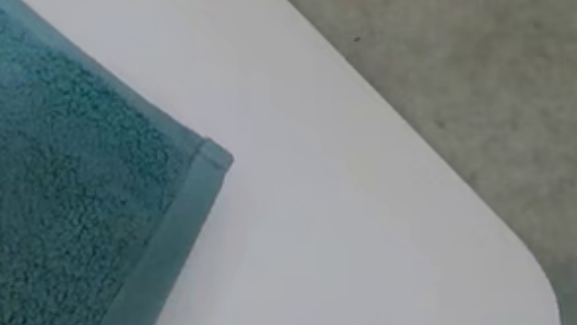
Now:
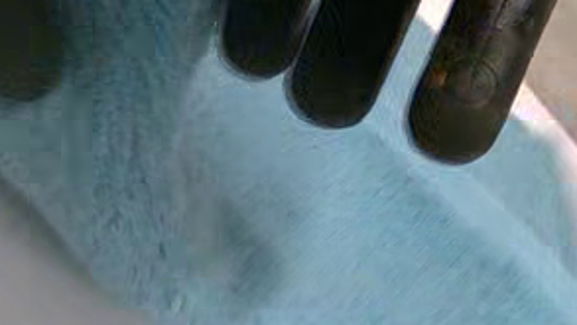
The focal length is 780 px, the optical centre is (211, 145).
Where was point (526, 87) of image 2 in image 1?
[303, 19]
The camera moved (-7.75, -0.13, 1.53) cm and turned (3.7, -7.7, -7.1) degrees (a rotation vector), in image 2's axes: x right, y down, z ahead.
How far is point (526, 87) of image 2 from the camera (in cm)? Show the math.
In image 1: (303, 19)
Lens distortion: small
Corrected for the turn = (303, 19) rotated by (-3.7, 7.7, 7.1) degrees = (422, 87)
Parallax in x = 422 − 526 = -104 px
Pixels from centre = 422 − 211 = 211 px
Depth = (focal length × move right − pixels from centre × move ahead) ÷ parallax = (780 × (-7.75) − 211 × 1.53) ÷ (-104) = (-6045 − 322.83) ÷ (-104) = -6367.83 ÷ (-104) = 61.2 cm
